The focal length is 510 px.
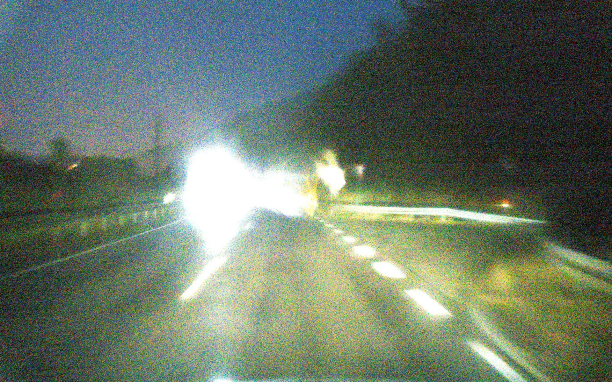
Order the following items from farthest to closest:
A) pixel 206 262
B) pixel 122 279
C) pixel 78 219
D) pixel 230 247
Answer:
1. pixel 78 219
2. pixel 230 247
3. pixel 206 262
4. pixel 122 279

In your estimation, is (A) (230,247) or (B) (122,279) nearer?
(B) (122,279)

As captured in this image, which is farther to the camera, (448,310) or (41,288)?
(41,288)

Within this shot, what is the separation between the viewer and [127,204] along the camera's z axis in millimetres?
23042

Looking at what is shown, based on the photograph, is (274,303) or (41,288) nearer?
(274,303)

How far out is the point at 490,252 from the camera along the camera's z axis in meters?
12.4

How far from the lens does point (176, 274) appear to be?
9448 mm

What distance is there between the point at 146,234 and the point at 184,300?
444 inches

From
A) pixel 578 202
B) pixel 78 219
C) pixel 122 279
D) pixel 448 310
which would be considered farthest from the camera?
pixel 578 202

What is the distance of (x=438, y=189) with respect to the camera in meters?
32.1

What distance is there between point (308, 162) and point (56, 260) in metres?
26.8

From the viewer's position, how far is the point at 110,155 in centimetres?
2109

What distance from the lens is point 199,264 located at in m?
10.4

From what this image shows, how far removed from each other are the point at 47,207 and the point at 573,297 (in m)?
14.1

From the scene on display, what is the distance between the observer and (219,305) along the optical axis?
686cm

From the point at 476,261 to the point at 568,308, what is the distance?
4.87m

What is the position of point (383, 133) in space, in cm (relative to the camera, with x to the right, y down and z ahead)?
(500, -358, 3530)

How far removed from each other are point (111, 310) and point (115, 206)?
52.4 ft

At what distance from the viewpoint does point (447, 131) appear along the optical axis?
33.0 metres

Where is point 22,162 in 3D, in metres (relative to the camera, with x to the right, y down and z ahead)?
(-7.61, -0.65, 13.57)

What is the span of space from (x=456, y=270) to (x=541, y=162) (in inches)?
706

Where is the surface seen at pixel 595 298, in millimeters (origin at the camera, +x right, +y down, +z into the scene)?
(3657, 1357, 6612)

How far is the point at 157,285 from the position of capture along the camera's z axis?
830 centimetres
